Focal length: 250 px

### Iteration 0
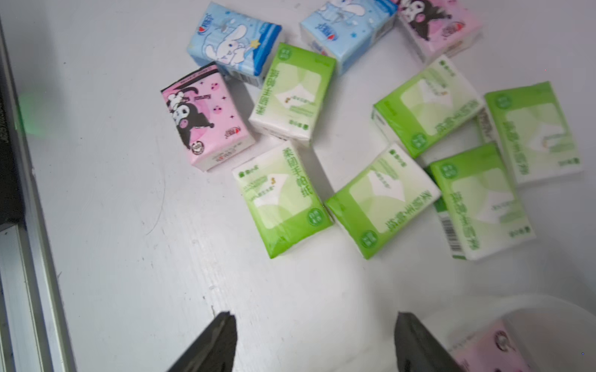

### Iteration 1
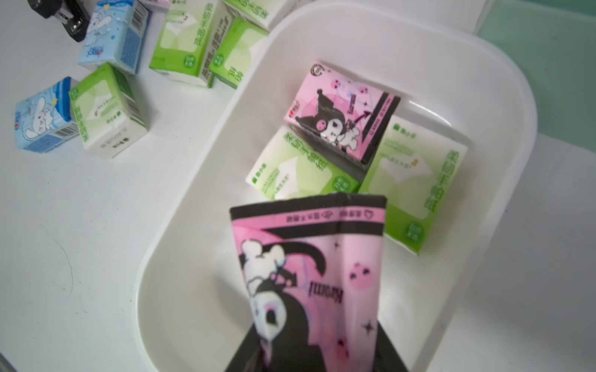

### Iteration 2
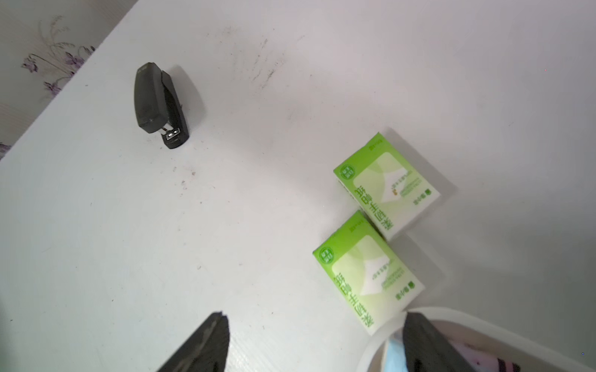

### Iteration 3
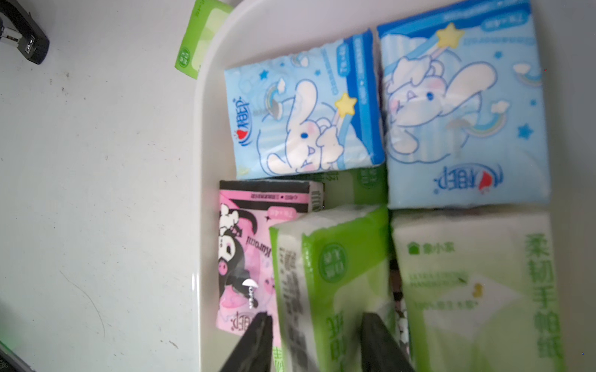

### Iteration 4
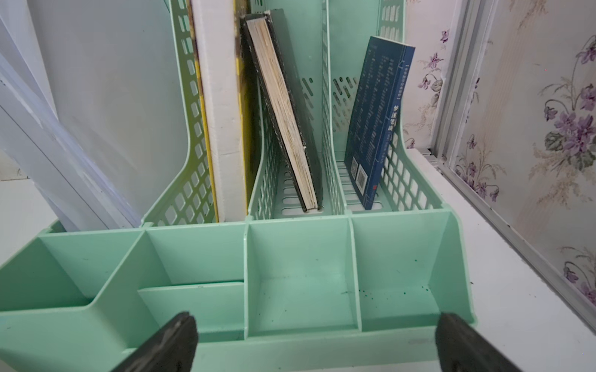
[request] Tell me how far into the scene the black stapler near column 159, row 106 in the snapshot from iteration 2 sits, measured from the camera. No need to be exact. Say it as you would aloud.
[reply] Twenty-eight centimetres
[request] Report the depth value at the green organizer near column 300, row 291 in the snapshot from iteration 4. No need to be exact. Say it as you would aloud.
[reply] Twenty-two centimetres
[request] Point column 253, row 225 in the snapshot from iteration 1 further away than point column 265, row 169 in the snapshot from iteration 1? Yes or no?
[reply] No
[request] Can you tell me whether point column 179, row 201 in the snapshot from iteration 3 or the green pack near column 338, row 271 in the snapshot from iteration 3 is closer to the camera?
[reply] The green pack near column 338, row 271 in the snapshot from iteration 3
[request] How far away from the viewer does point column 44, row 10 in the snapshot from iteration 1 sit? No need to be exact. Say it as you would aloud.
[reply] Twenty-nine centimetres
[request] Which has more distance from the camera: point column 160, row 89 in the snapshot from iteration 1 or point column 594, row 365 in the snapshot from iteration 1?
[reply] Point column 160, row 89 in the snapshot from iteration 1
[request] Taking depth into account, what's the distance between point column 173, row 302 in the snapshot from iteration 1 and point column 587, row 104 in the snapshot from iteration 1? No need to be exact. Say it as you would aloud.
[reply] Twenty-eight centimetres
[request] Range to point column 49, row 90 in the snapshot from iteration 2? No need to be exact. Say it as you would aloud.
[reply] Forty-five centimetres
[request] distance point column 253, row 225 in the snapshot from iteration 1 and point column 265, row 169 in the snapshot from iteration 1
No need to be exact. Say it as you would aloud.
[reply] Twelve centimetres
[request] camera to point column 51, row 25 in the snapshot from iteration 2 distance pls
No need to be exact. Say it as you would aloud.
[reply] Forty-one centimetres
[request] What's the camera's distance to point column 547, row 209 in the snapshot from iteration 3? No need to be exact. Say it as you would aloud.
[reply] Nine centimetres
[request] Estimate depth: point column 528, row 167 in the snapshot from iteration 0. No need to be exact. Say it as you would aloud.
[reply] Eighteen centimetres
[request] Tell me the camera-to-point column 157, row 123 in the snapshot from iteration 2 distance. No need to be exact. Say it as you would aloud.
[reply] Twenty-eight centimetres
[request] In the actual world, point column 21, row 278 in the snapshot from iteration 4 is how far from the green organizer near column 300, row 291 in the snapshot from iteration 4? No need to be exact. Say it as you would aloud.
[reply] Twenty centimetres
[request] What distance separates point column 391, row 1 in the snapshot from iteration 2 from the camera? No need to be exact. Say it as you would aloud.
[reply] Twenty-eight centimetres
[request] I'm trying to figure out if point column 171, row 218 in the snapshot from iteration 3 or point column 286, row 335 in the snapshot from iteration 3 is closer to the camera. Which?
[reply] Point column 286, row 335 in the snapshot from iteration 3
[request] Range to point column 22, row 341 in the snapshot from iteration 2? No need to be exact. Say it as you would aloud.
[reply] Thirty centimetres
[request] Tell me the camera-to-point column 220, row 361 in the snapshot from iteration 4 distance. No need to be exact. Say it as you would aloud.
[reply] Eighteen centimetres
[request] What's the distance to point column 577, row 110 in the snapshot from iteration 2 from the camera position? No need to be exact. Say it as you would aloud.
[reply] Twenty centimetres
